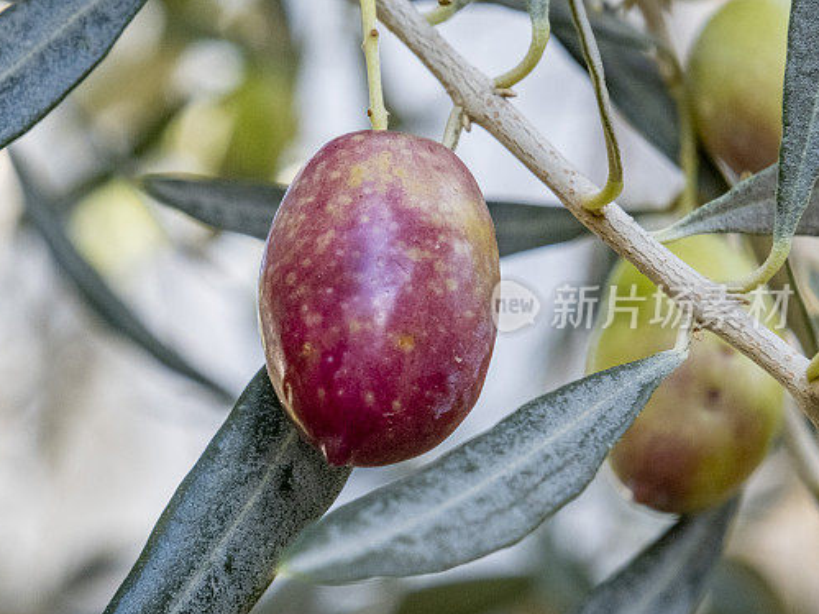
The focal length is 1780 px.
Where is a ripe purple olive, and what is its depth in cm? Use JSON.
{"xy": [379, 296], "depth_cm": 11.9}
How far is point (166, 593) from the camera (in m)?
0.125
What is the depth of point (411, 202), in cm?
12.2
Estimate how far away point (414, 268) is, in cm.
12.0
